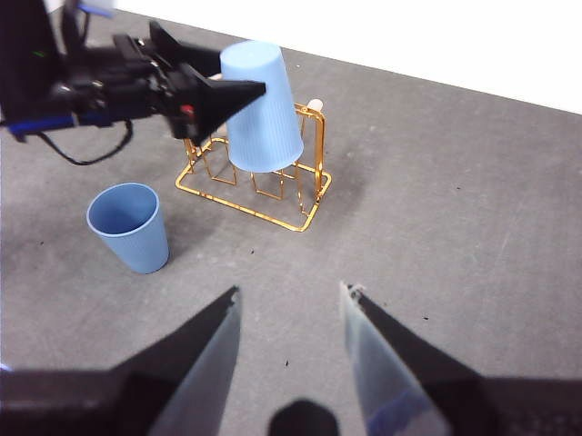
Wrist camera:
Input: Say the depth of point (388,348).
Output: 3.6 inches
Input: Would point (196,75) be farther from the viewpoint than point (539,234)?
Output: no
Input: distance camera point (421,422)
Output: 3.0 inches
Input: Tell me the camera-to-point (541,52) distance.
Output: 28.5 inches
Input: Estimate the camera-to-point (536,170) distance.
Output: 26.8 inches
